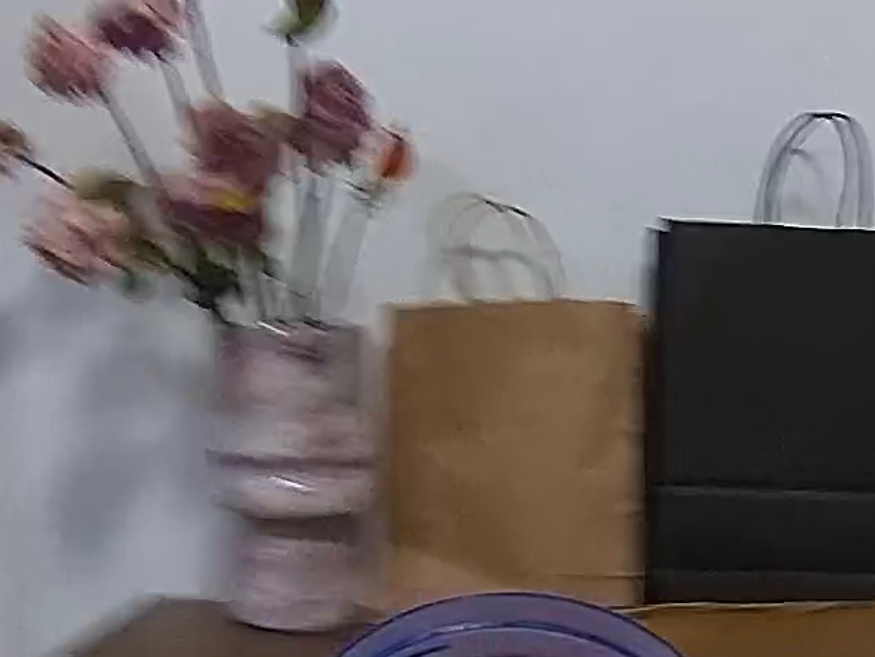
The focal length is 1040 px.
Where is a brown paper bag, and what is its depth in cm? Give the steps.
Pixel: (515, 400)
Edge pixels: (385, 449), (639, 449)
Size in the image = 639 - 385 = 254 px
True size ~ 20.5 cm
Distance = focal length * true size / size in the image = 1040 * 20.5 / 254 = 83.9 cm
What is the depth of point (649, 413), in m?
0.78
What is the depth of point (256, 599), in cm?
79.5
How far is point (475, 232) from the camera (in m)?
0.85
